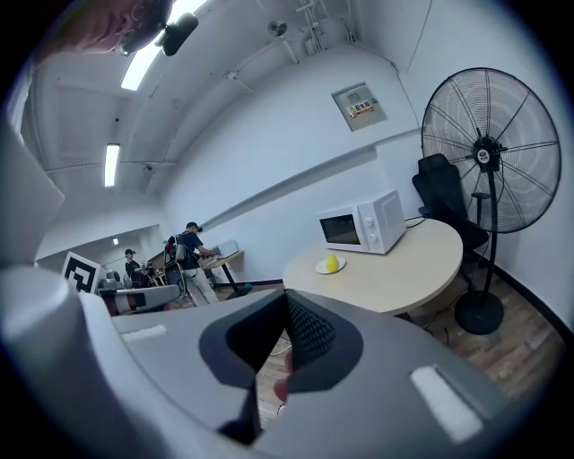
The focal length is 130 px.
Input: The point at column 327, row 122 or the point at column 278, row 277: which one is farther away from the camera?
Output: point at column 278, row 277
Input: Any idea how far the point at column 327, row 122 is from the point at column 395, row 150? Answer in feet.
Output: 2.7
Input: How far is the point at column 222, row 108 from the point at column 347, row 234? Answer in feet.
Output: 8.8
Input: How far back from the lens is the point at column 395, row 150? Answer in feet.
Output: 3.8
Input: I want to know how far the point at column 192, row 141 is from the point at column 278, row 277. Answer in feet.
Output: 10.2
Input: In this picture, how far from the camera is the point at column 347, row 234? Answer in feet.
Output: 2.3
Input: what depth is the point at column 222, row 108 at
Answer in feet.
Output: 5.7
Input: How far from the camera would you say the point at column 192, row 141 is? Answer in feet.
Output: 7.0
